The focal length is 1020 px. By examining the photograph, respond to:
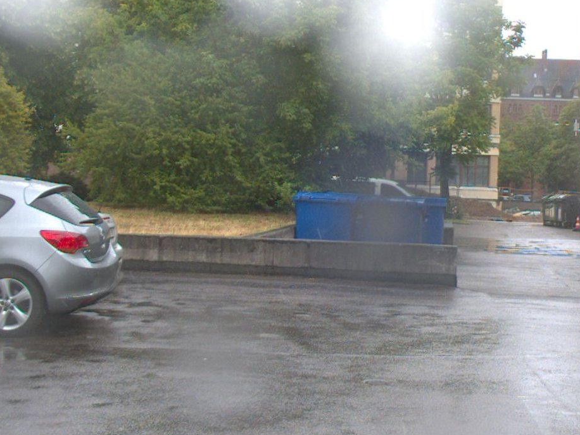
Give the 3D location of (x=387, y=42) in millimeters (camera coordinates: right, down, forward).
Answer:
(2344, -4048, 24524)

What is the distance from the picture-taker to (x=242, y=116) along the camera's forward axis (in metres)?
23.6

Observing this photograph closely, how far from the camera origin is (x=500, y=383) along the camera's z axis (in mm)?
8319

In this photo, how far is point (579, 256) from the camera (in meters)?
26.4

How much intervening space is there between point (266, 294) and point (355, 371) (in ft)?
16.2

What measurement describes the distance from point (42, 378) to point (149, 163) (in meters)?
14.5

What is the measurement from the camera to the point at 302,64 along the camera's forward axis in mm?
23989

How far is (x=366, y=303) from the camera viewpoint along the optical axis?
1369 centimetres

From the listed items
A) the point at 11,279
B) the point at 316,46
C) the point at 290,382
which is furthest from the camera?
the point at 316,46

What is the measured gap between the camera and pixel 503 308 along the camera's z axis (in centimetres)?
1301

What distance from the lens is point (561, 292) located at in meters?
15.2

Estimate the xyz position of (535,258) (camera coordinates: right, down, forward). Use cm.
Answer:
(595, 94, 2448)

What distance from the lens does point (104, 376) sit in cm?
820

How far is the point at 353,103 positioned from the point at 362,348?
15.0 meters

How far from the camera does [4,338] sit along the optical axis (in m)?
10.0

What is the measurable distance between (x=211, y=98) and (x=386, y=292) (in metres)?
10.1

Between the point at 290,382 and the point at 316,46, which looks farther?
the point at 316,46

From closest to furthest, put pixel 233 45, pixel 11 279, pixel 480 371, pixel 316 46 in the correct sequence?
pixel 480 371 < pixel 11 279 < pixel 316 46 < pixel 233 45

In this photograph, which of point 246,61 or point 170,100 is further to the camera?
point 246,61

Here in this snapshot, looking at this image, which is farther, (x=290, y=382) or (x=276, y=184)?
(x=276, y=184)

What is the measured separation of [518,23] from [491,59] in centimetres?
387

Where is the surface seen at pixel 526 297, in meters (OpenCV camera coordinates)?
(3.25, 1.06, 13.94)

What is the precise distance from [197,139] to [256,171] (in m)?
1.71
